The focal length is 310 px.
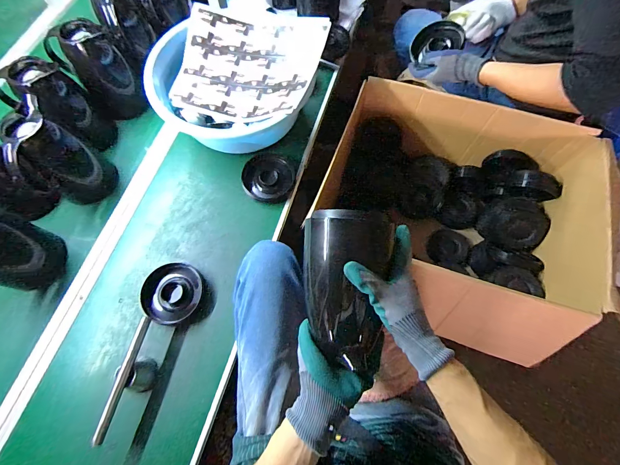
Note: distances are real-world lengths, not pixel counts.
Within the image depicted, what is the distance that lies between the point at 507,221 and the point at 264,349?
82.2cm

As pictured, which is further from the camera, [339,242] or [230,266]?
[230,266]

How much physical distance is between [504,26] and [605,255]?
649mm

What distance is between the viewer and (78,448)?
21.76 inches

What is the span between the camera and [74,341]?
24.29 inches

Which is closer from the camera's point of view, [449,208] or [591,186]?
[591,186]

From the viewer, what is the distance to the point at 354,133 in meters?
0.946

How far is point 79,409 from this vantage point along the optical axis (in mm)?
569

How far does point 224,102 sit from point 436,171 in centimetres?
66.7

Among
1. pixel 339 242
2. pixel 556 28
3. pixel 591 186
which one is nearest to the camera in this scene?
pixel 339 242

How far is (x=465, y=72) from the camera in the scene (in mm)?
721

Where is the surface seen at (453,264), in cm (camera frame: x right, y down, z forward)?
(44.5, 9.9, 97.3)

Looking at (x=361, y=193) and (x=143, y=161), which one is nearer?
(x=143, y=161)

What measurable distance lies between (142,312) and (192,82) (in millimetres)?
530

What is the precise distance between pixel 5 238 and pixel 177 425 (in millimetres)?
490

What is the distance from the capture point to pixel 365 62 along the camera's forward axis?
1469 millimetres

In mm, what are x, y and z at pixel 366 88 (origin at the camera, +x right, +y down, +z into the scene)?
(155, -393, 862)

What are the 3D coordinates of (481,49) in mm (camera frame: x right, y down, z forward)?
(468, -499, 859)

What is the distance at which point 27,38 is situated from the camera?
909 mm

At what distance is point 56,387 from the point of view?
0.588m

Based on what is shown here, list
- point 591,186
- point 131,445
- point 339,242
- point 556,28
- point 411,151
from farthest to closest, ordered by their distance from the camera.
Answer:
point 411,151 → point 591,186 → point 556,28 → point 131,445 → point 339,242

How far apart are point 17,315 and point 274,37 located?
824 mm

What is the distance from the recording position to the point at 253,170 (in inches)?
28.56
